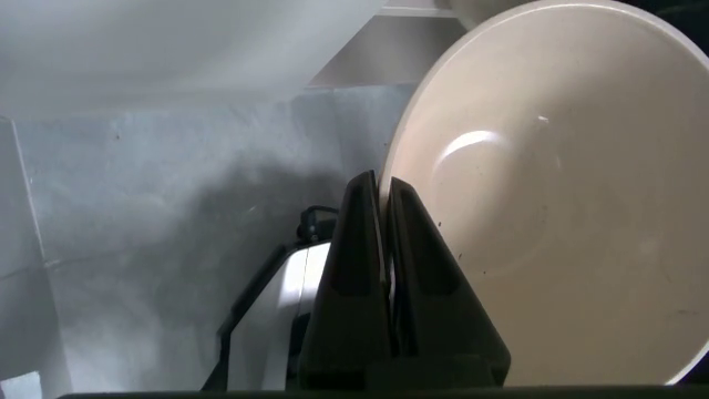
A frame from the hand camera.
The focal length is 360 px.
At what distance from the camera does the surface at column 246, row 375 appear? 51.9 cm.
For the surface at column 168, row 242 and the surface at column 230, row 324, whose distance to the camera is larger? The surface at column 168, row 242.
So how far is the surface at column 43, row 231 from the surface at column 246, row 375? 42.1 cm.
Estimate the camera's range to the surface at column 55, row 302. 61.1 cm.
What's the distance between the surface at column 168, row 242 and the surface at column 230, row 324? 24.4 cm.
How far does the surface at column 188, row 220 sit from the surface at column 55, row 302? 25.1 cm.
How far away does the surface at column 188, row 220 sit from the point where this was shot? 68.6 cm.
